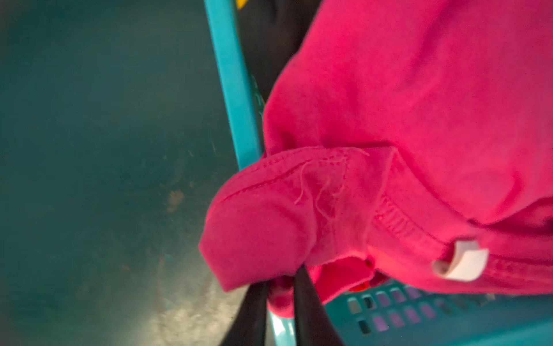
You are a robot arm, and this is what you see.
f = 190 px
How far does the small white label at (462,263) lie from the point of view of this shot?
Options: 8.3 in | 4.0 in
4.0 in
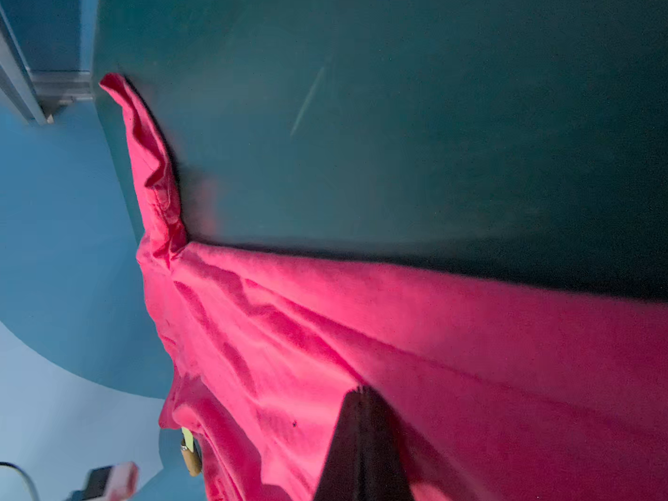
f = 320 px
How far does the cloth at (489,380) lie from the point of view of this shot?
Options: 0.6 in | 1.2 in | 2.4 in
2.4 in
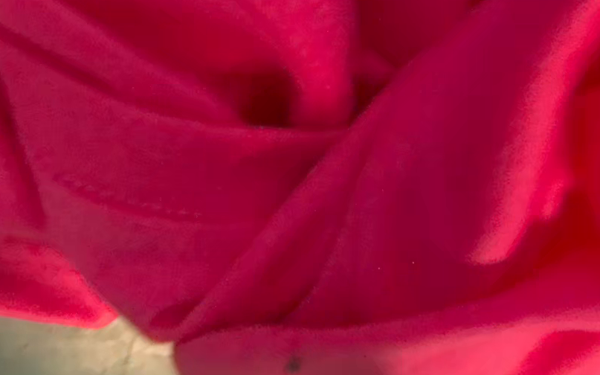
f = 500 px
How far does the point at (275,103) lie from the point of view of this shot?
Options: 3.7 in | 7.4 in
3.7 in
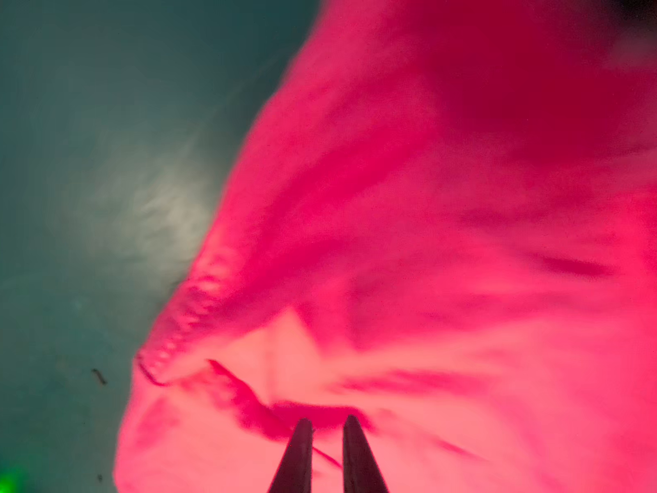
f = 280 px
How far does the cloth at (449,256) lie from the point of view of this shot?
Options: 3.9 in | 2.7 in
3.9 in
